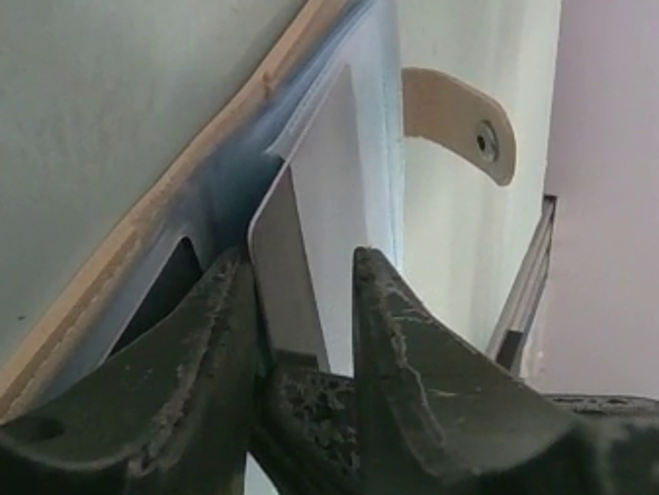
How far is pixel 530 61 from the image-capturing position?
50.8 cm

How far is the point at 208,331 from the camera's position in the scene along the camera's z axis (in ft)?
0.338

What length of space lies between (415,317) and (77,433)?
1.94 inches

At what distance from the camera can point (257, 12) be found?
153 mm

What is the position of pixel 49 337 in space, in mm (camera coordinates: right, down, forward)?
(-36, 12, 110)

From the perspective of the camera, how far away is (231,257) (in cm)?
13.7

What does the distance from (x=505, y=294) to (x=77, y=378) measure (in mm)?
469

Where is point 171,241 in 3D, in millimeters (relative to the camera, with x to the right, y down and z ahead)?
(-24, -1, 128)

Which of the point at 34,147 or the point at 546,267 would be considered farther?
the point at 546,267

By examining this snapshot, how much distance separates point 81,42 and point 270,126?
48 mm

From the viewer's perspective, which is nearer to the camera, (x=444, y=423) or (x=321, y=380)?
(x=444, y=423)

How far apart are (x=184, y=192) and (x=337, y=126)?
51 mm

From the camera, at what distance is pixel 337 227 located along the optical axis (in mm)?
185

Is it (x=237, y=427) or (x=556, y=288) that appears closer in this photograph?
(x=237, y=427)

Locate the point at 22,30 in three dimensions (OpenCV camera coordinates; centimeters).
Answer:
(-3.7, -2.6, 9.7)

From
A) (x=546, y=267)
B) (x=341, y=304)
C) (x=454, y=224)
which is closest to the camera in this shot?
(x=341, y=304)

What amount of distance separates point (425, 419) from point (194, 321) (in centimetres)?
4.0

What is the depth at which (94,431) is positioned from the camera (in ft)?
0.240

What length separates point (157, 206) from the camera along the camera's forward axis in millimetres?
127

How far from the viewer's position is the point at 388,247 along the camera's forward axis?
22.8 centimetres

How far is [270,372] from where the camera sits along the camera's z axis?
0.496ft

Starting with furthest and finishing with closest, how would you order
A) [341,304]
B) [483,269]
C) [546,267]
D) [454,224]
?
[546,267]
[483,269]
[454,224]
[341,304]

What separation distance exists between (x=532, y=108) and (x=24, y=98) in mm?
491
